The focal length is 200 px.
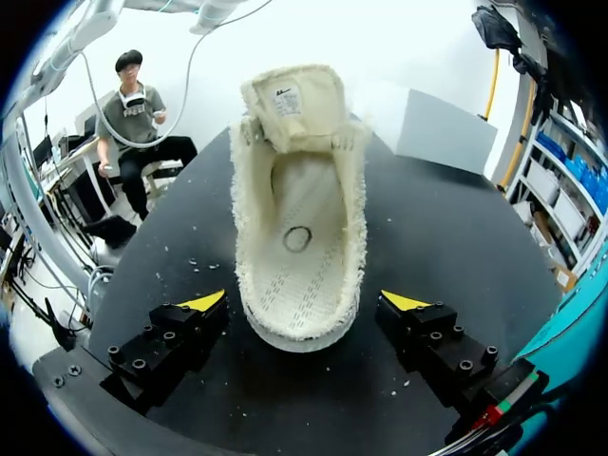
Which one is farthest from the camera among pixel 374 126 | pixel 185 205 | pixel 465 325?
pixel 374 126

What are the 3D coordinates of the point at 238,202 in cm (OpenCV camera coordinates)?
(-3.9, -1.3, 11.1)

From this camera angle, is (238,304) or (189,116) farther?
(189,116)

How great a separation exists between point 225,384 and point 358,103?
719mm

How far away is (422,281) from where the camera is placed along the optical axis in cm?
15.2

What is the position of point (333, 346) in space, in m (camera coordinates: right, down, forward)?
(0.018, 0.079, 0.113)

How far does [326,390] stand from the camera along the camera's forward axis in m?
0.09

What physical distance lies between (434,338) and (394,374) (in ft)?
0.23

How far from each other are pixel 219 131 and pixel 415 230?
1.73 meters

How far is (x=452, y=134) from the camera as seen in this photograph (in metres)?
0.31

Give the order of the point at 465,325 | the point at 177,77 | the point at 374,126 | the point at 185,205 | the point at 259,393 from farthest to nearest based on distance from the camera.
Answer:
the point at 177,77, the point at 374,126, the point at 185,205, the point at 465,325, the point at 259,393

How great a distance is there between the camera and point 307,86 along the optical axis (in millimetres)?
144

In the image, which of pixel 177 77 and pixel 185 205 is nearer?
pixel 185 205

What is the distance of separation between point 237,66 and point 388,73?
113.9 centimetres

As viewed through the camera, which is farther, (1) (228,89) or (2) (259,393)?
(1) (228,89)

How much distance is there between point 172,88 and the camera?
44.07 inches

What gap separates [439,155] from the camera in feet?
1.14

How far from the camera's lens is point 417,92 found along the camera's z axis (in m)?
0.26

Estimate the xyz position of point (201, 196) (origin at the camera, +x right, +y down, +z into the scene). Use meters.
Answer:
(-0.128, -0.036, 0.221)

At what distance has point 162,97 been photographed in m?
1.15

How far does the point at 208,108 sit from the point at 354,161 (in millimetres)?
1724

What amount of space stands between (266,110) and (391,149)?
31.0 cm

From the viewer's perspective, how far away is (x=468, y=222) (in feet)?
0.71
